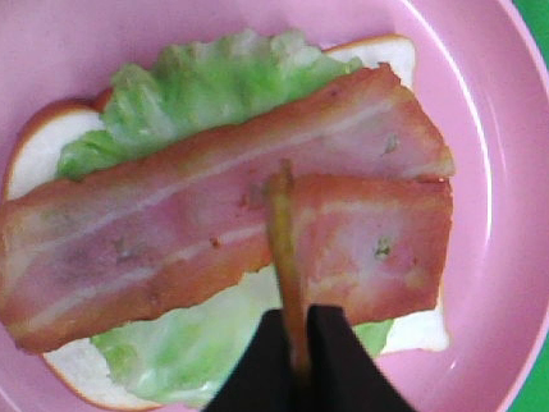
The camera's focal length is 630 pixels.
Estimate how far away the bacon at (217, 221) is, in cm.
18.2
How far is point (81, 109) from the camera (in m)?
0.177
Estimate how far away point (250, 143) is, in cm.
18.2
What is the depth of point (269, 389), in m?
0.087
